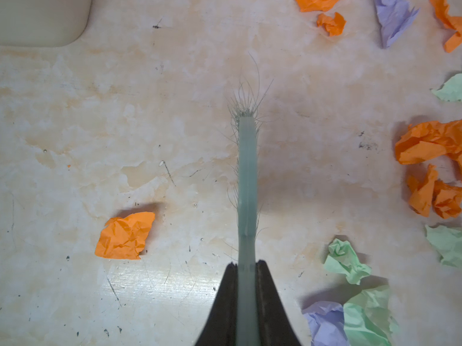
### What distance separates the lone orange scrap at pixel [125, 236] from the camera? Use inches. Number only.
8.9

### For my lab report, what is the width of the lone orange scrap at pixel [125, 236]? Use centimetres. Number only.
4.9

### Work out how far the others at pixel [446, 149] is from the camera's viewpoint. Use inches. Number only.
9.4

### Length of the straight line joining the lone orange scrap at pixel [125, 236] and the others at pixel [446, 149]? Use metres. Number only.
0.386

